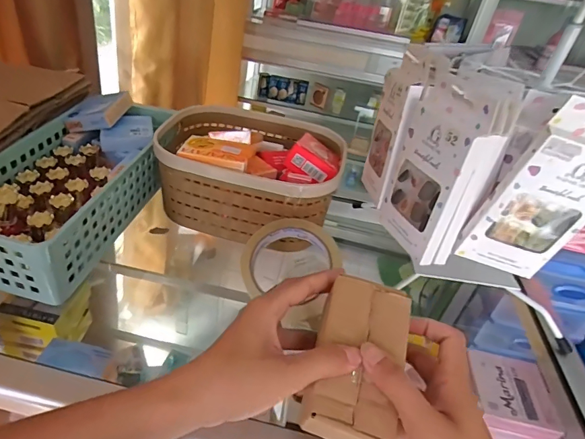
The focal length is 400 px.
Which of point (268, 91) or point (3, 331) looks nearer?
point (3, 331)

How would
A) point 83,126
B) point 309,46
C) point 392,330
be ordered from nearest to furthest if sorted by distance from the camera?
point 392,330 < point 83,126 < point 309,46

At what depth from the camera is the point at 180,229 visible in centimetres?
156.1

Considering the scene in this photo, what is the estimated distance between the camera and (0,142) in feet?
1.257

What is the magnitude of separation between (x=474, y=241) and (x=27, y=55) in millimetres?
770

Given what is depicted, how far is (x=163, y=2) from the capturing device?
94.7 cm

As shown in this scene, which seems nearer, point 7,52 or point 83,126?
point 83,126

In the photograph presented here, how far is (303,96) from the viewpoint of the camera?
1.769 meters

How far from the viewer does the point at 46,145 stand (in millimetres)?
448

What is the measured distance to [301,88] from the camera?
1.750 meters

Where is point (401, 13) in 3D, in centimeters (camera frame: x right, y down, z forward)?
(44.8, -85.6, 171.7)

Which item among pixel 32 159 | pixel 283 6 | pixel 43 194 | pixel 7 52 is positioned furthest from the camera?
pixel 283 6

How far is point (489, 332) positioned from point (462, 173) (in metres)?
0.420

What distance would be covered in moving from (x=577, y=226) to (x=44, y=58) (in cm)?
76.2

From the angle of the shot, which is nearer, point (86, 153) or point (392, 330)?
point (392, 330)

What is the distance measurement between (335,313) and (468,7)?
1.910 meters

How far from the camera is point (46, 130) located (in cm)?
44.9

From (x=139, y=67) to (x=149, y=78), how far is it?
1.39 inches

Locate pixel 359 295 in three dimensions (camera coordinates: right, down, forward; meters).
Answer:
(0.046, 0.054, 0.290)

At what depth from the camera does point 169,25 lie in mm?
988

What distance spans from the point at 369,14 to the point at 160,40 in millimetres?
1009

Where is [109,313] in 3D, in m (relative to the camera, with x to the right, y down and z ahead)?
(-0.520, 0.267, 1.093)

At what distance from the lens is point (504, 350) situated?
630 mm
